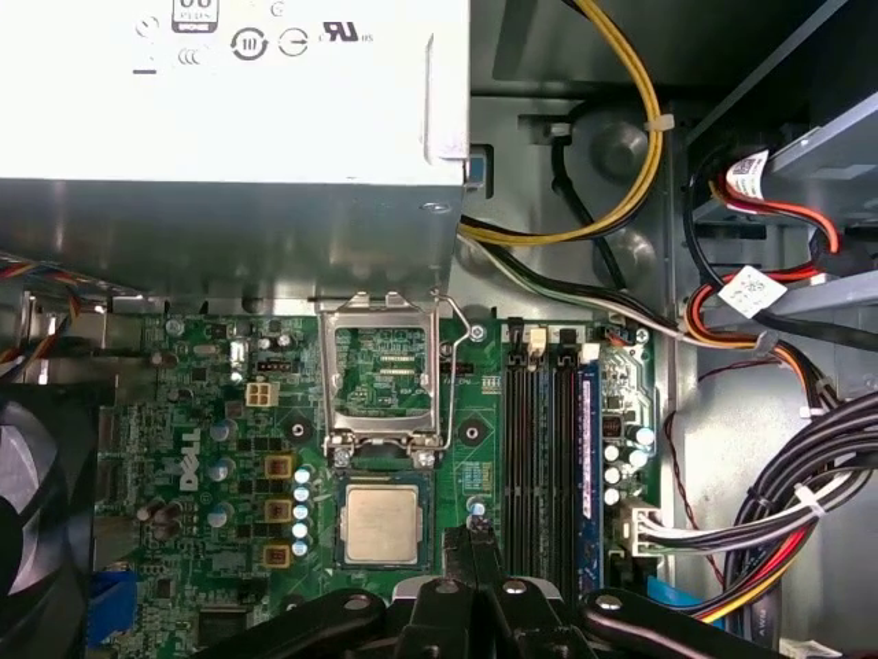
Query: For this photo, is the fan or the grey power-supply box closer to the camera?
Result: The grey power-supply box.
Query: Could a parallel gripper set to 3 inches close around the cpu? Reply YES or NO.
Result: YES.
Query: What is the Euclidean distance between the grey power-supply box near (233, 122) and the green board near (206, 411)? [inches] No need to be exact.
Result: 7 inches.
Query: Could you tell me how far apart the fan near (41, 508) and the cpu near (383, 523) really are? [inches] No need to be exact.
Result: 5 inches.
